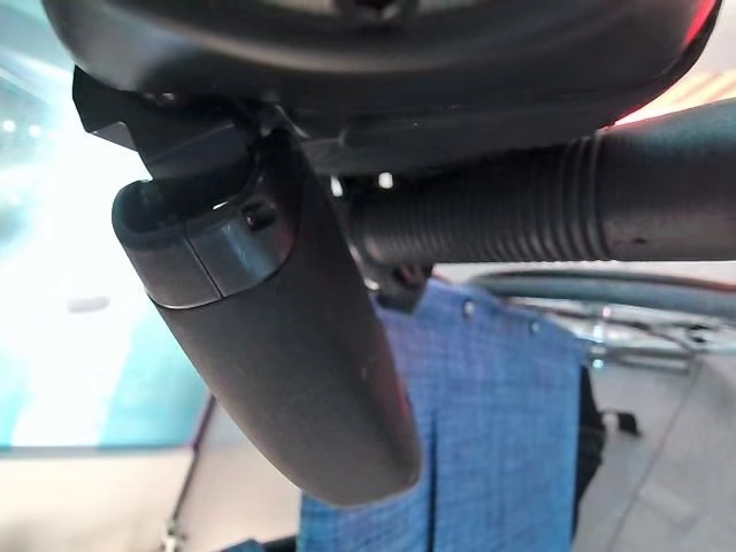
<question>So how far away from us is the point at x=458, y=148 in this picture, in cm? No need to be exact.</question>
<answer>8 centimeters</answer>
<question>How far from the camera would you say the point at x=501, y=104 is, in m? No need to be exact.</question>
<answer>0.06 meters</answer>
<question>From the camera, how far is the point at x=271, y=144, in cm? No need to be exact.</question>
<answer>7 centimeters</answer>
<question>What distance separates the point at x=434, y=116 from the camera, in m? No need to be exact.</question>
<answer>0.07 meters</answer>
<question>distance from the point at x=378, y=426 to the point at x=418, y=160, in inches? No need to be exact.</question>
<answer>3 inches</answer>
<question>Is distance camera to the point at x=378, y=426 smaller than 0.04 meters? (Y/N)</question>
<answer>N</answer>
